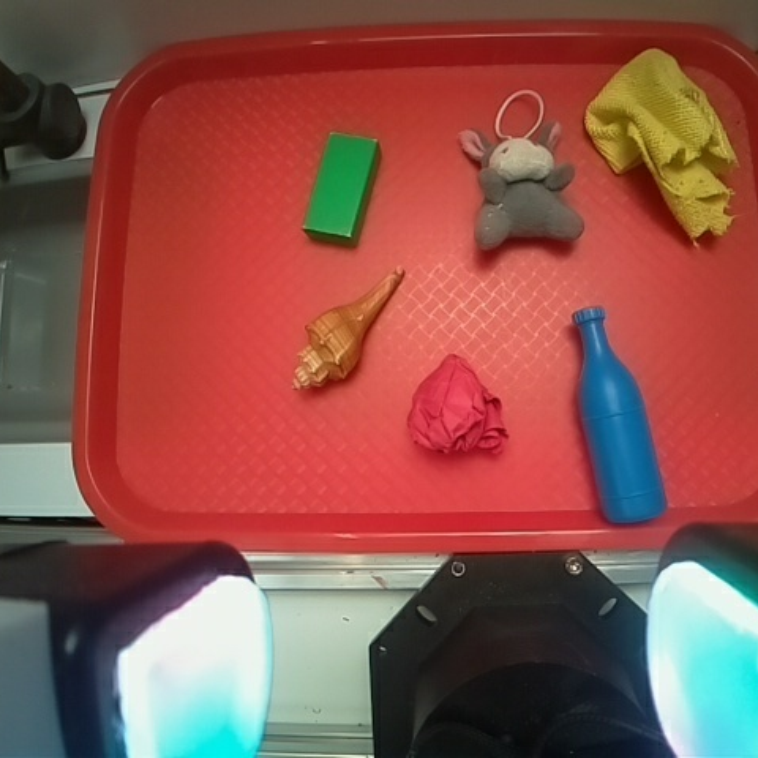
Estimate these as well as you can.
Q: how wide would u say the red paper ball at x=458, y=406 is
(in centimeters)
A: About 4.9cm across.
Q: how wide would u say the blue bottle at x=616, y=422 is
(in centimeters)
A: About 3.2cm across.
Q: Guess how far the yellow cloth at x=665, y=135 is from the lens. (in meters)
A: It's roughly 0.271m from the lens.
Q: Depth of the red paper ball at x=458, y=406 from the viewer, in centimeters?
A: 27.3cm.
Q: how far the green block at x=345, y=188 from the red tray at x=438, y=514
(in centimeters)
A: It comes to 19.5cm.
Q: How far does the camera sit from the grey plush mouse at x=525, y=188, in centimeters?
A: It's about 27.2cm away.
